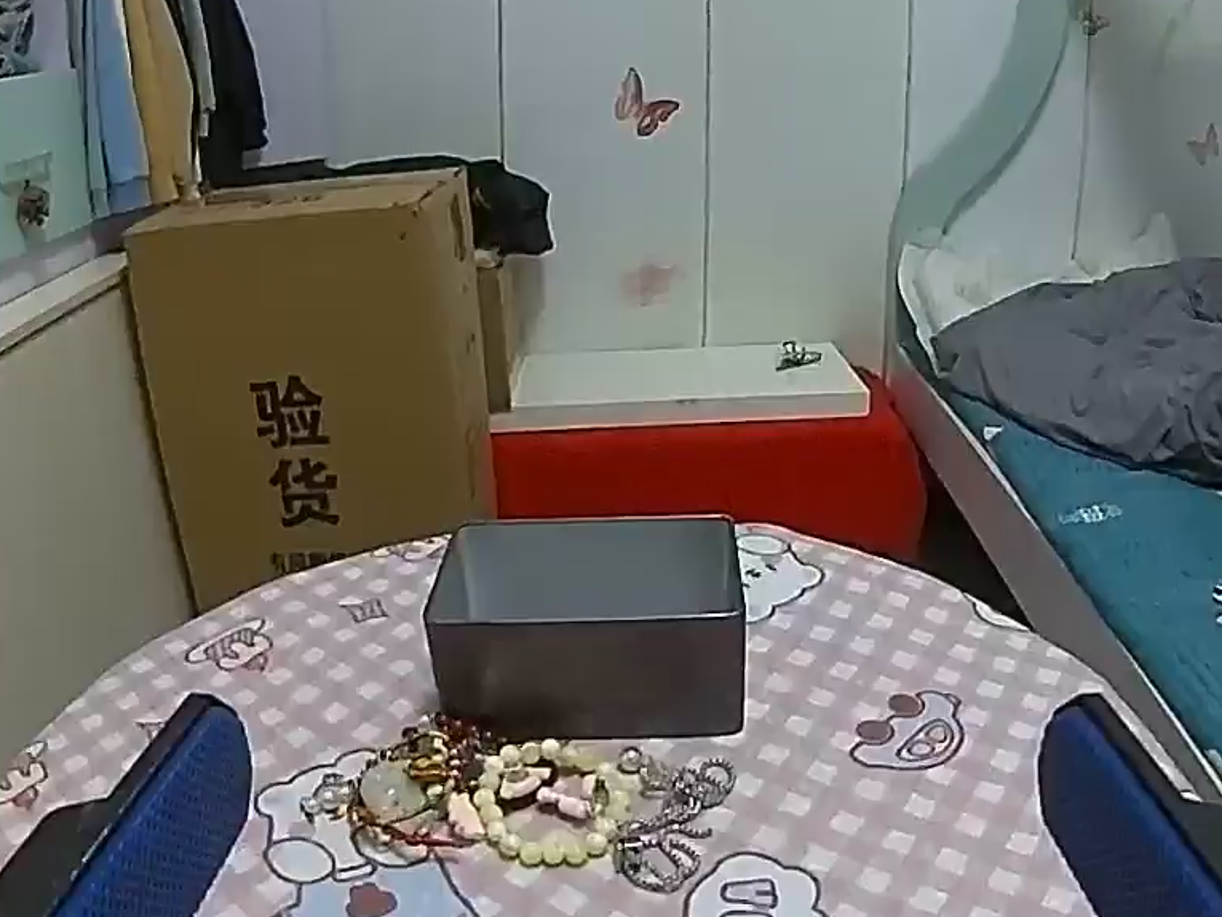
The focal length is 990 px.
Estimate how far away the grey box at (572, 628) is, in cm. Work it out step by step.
Physical span ≈ 14.1 cm
Edge pixels: (427, 631), (745, 625)
Span in pixels = √((745 − 427)² + (631 − 625)²) = 318 px
Distance = focal length × physical span / span in pixels = 990 × 14.1 / 318 = 43.9 cm
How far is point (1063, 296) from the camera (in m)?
1.705
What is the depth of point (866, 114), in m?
1.850
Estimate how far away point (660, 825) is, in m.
0.393
